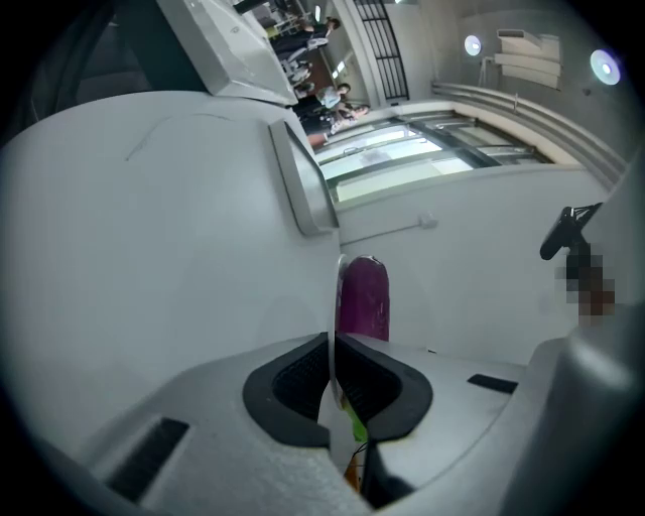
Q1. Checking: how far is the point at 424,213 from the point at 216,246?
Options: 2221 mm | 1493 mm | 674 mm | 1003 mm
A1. 1003 mm

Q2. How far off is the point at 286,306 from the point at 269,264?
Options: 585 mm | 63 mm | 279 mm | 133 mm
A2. 63 mm

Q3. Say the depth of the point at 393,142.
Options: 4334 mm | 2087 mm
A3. 2087 mm

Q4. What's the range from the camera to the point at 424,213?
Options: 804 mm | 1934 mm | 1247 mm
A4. 804 mm

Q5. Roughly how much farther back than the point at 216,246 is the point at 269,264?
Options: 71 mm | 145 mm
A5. 71 mm

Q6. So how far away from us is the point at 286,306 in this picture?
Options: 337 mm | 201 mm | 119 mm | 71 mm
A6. 201 mm

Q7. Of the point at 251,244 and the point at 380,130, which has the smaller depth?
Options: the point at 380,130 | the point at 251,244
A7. the point at 251,244

